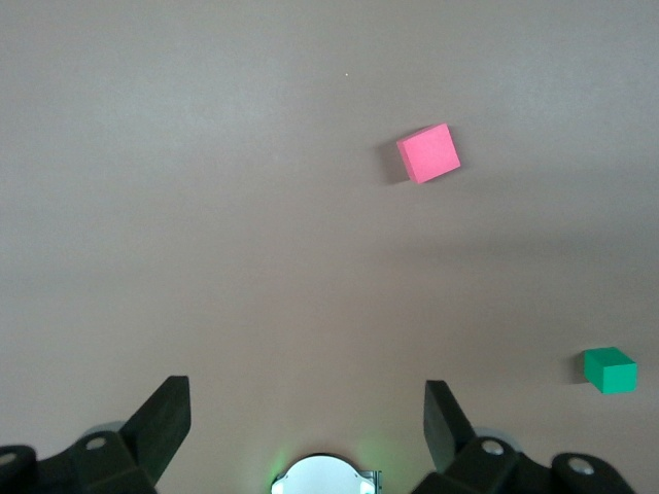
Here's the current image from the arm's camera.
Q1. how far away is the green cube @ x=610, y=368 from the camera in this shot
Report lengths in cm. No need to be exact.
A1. Roughly 60 centimetres.

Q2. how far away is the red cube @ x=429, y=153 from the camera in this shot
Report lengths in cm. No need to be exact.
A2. Roughly 52 centimetres.

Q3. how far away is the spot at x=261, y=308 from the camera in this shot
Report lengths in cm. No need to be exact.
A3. Roughly 64 centimetres.

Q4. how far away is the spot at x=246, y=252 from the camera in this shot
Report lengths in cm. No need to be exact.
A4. Roughly 62 centimetres.

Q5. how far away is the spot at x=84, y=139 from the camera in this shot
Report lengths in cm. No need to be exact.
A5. Roughly 58 centimetres.

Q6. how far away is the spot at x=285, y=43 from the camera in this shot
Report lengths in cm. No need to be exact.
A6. Roughly 54 centimetres.

